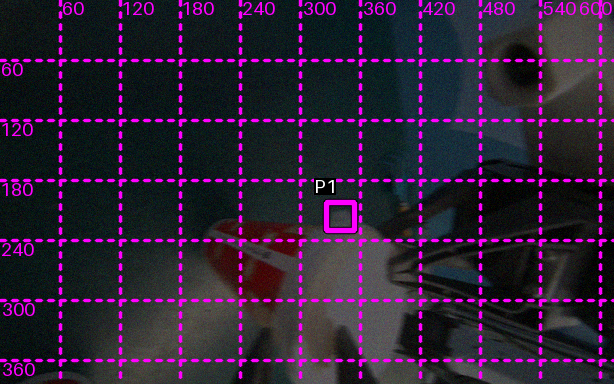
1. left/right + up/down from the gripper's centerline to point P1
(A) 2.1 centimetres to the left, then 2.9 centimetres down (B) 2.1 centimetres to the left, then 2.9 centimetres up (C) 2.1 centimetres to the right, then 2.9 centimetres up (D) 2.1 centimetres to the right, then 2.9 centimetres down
C
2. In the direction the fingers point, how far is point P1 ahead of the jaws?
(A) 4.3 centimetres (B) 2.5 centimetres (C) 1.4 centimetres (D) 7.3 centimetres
A
